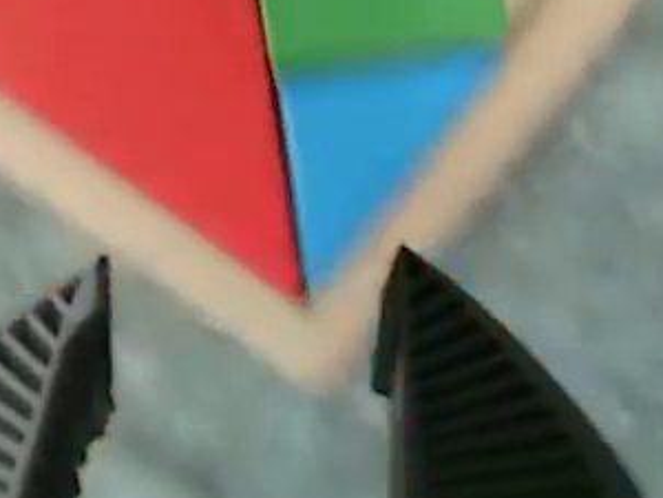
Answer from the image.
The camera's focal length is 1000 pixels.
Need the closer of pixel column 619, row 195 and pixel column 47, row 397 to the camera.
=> Pixel column 47, row 397.
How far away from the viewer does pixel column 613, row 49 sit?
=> Roughly 150 mm.
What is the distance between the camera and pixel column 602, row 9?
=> Roughly 143 mm.
